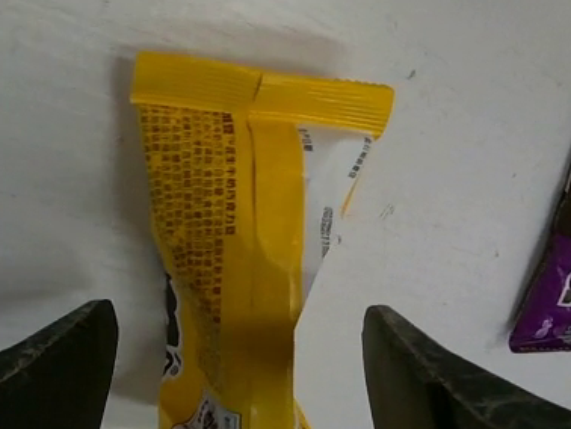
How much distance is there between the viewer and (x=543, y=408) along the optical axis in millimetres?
82

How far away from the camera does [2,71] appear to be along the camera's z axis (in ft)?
0.41

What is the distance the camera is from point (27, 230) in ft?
0.47

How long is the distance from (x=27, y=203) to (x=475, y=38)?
5.43 inches

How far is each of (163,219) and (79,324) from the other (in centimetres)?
3.2

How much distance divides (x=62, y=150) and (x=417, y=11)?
105 millimetres

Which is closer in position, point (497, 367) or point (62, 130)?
point (62, 130)

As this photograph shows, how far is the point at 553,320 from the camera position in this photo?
0.834ft

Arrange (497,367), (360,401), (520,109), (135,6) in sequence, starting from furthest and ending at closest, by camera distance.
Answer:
1. (497,367)
2. (360,401)
3. (520,109)
4. (135,6)

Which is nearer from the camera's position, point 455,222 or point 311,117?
point 311,117

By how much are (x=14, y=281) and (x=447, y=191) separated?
0.14m

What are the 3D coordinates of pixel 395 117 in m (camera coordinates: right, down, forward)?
(0.033, -0.029, 0.184)

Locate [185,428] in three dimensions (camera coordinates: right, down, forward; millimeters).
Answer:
(-28, 59, 159)

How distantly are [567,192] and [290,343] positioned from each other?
153 millimetres

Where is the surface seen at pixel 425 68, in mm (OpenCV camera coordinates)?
(42, -43, 182)

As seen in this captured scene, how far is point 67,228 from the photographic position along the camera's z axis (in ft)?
0.48

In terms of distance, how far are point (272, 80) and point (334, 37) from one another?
0.03 metres

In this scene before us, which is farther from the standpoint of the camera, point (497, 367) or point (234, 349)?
point (497, 367)

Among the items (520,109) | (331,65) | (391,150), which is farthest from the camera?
(520,109)

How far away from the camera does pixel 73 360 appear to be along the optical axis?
11.5cm

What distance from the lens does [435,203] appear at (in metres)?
0.21

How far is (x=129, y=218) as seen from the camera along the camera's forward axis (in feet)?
0.51

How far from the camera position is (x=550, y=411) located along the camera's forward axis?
0.269 feet
